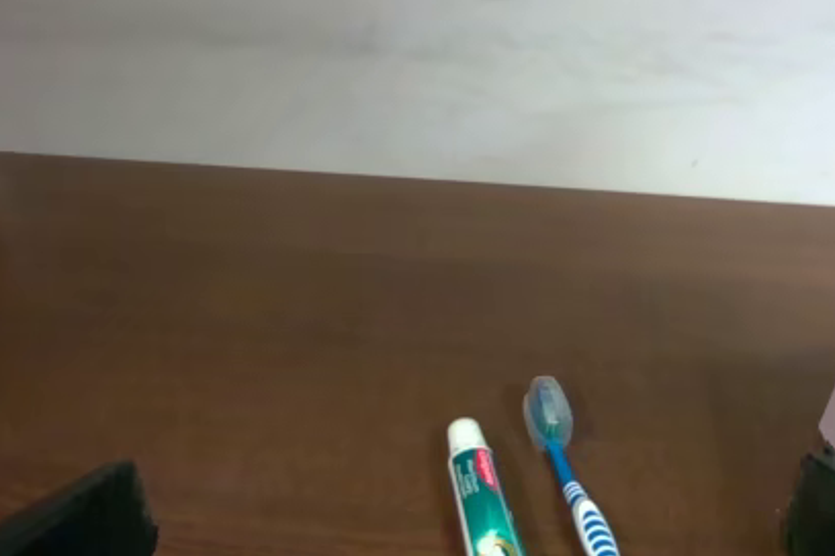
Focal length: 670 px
Does the toothbrush @ (547,413) appear somewhere other than left of the photo's centre? Answer: yes
Pulling the toothbrush @ (547,413) toward the side edge of the photo it's closest to: right or left? Answer: right
